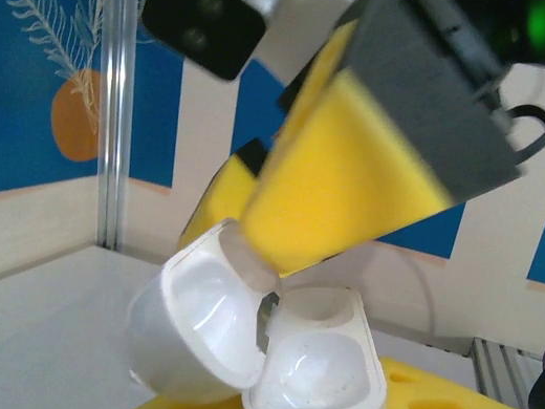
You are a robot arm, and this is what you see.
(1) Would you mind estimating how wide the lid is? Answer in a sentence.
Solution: Edge to edge, the lid spans 21 mm.
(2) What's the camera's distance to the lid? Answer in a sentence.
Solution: The picture puts the lid at a depth of 53 mm.
